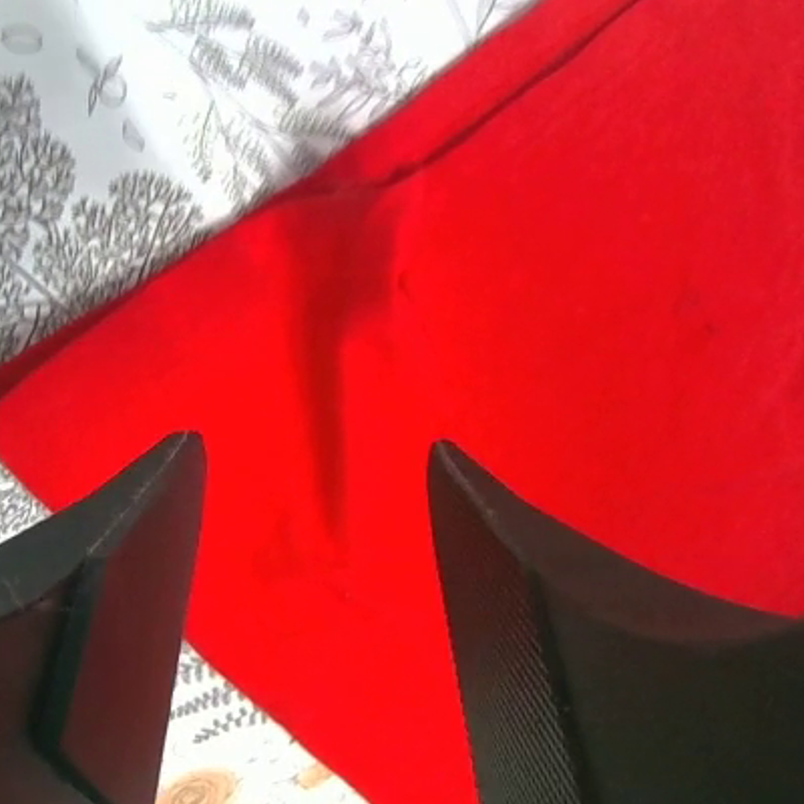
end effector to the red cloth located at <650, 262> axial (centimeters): 10.5
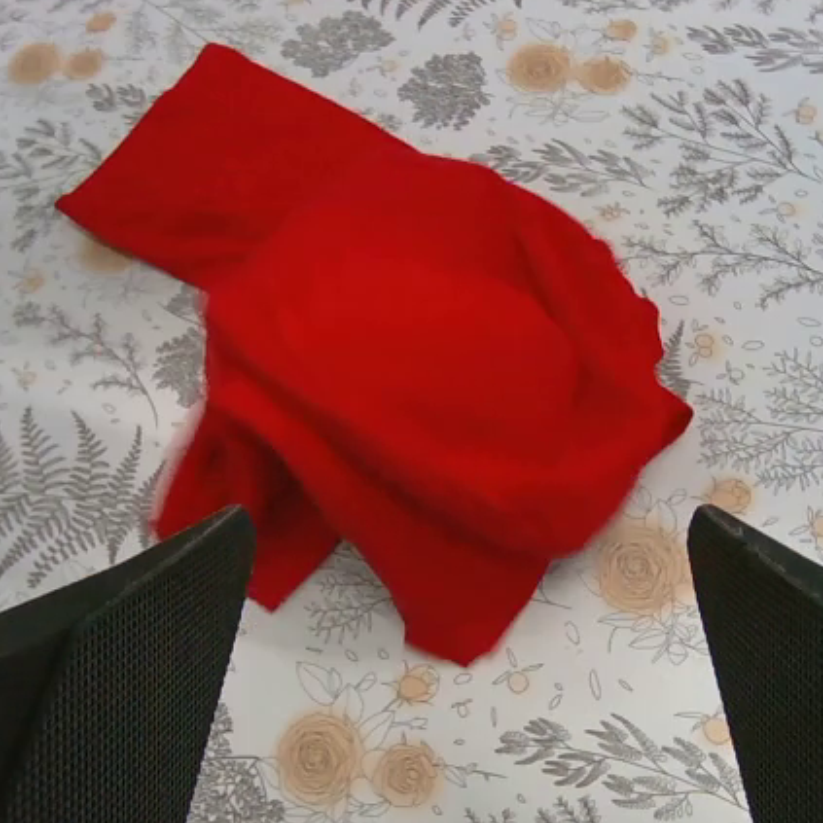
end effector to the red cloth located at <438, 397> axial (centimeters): 12.3
